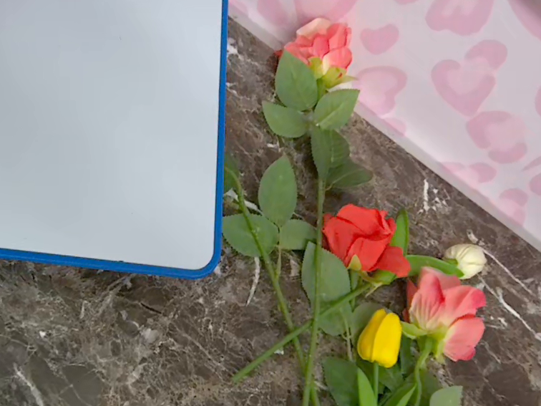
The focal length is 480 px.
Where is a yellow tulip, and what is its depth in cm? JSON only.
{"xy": [378, 344], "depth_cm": 40.4}
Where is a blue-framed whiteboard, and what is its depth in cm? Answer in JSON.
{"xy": [72, 171], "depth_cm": 35.2}
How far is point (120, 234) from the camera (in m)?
0.34
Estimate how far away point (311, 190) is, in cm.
47.8
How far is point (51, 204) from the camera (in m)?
0.34
